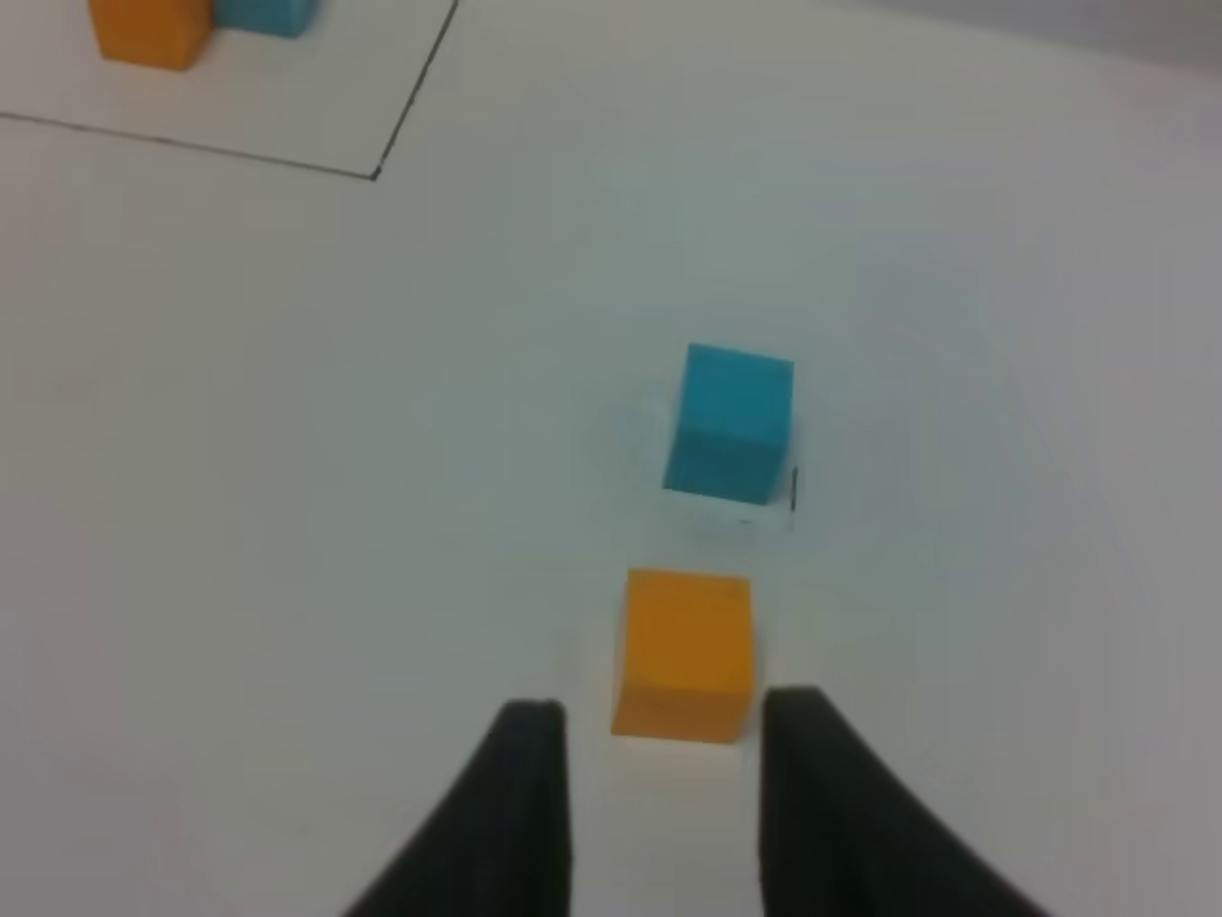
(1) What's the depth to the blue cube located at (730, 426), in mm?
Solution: The camera is 410 millimeters from the blue cube located at (730, 426).
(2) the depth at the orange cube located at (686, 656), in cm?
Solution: 35.0 centimeters or so.
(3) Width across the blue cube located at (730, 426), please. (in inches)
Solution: 1.6 inches
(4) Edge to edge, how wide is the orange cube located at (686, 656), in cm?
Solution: About 4.0 centimeters across.
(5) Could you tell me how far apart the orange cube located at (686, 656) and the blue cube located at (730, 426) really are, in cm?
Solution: About 9.5 centimeters.
